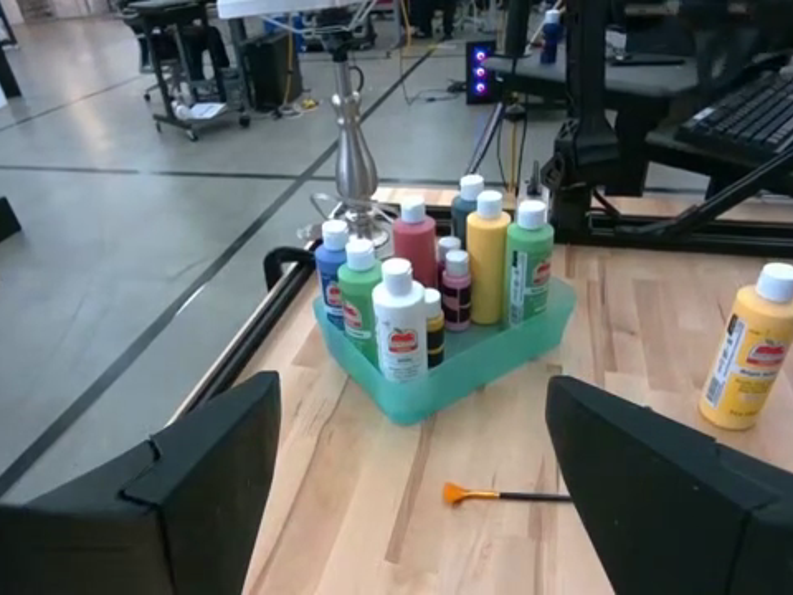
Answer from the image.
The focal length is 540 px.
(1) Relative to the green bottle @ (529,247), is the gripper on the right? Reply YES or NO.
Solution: NO
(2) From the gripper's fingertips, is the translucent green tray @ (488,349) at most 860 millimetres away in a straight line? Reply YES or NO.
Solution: YES
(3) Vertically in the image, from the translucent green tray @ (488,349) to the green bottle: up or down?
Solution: up
